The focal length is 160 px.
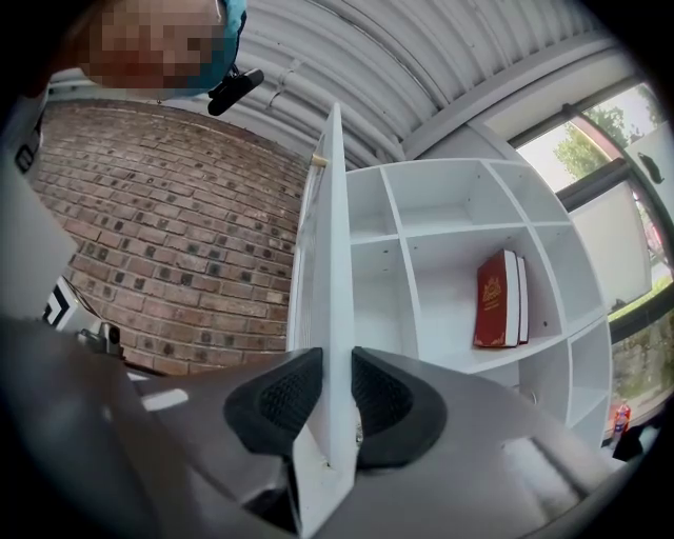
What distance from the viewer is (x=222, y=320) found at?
1.516 ft

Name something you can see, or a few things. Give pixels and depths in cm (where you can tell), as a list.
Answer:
- cabinet door (329, 263)
- shelving (443, 263): 49.6 cm

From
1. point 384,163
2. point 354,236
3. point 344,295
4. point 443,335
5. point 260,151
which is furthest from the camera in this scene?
point 384,163

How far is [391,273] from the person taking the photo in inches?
21.69

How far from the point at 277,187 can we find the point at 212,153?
0.425 meters

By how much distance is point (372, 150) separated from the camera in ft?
4.156

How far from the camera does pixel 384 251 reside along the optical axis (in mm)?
434

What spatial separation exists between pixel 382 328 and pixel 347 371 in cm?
46.7

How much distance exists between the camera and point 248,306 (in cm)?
53.1

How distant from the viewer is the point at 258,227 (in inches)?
25.98

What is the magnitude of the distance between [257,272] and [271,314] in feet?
0.575

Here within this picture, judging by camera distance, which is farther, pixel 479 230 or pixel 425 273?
pixel 425 273

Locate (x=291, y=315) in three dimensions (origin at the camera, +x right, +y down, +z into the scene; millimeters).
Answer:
(-103, 106, 341)

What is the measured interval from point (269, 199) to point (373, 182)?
0.522 meters

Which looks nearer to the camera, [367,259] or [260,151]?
[367,259]

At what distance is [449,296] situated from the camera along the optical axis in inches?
19.83

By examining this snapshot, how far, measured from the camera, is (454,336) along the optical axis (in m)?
0.451

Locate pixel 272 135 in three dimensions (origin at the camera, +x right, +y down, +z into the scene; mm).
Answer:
(-465, -953, 898)
